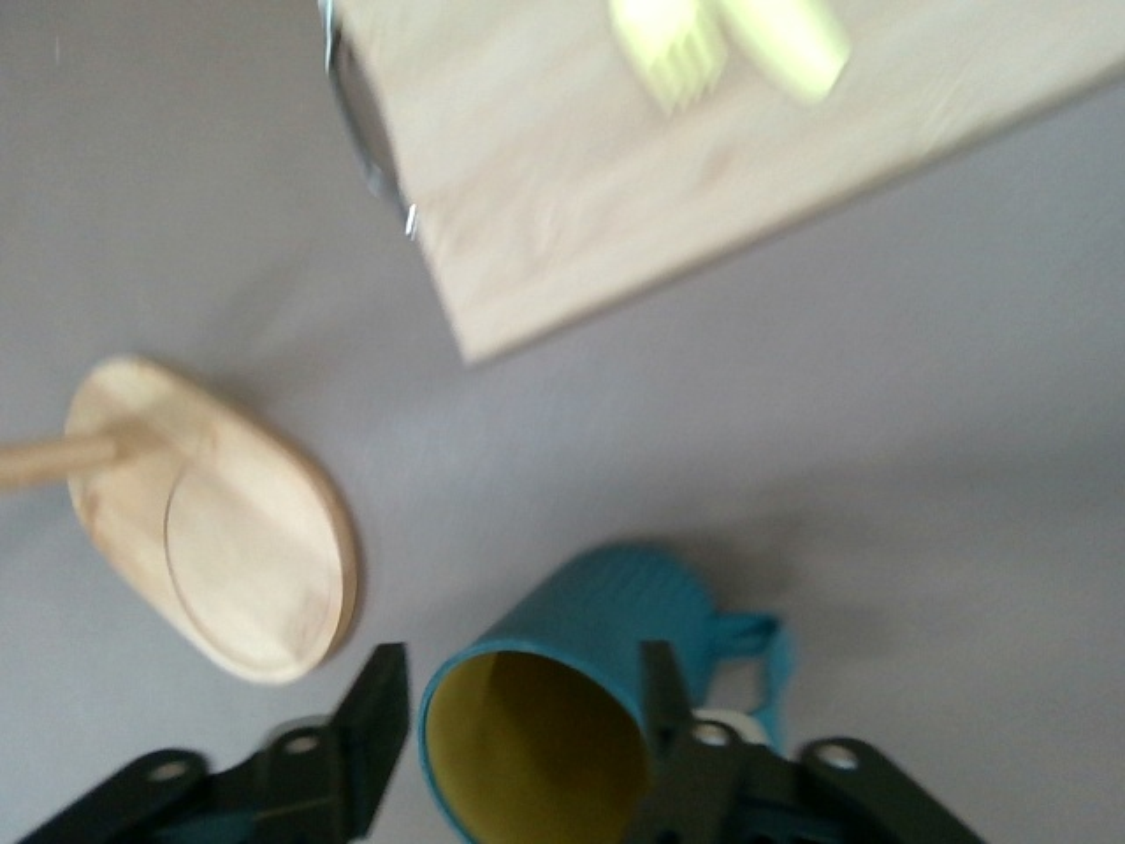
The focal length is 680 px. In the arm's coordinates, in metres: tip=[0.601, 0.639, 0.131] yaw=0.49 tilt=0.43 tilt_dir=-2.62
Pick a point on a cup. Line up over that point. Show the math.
Cup: pixel (533, 672)
Going straight down, the gripper lands at: (667, 530)
Error right in the image ≈ -0.038 m
Error up in the image ≈ -0.046 m
Image right, in the arm's axes = (cos(yaw), sin(yaw)) = (cos(0.49), sin(0.49)) = (0.882, 0.471)
Image up, in the arm's axes = (-sin(yaw), cos(yaw)) = (-0.471, 0.882)
Move = error right · image right + error up · image up = -0.038 · (0.882, 0.471) + (-0.046) · (-0.471, 0.882) = (-0.012, -0.058) m
Target = tip + move = (0.601, 0.639) + (-0.012, -0.058) = (0.589, 0.581) m
Distance to move = √((-0.012)² + (-0.058)²) = 0.059 m
Lined up already (within 0.02 m)? 0.059 ≥ 0.02, so no
